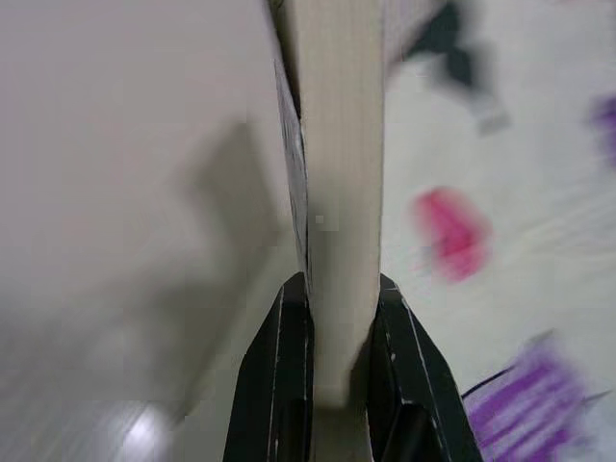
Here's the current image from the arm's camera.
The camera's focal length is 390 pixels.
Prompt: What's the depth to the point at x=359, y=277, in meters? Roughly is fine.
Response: about 0.07 m

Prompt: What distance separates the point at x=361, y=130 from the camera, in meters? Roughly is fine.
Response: about 0.07 m

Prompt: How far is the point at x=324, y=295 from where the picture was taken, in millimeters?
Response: about 73 mm

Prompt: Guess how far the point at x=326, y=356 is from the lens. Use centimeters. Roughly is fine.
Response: about 8 cm

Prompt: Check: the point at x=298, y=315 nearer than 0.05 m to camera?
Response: nope

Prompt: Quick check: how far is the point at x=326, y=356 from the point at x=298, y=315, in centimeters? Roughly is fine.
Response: about 1 cm

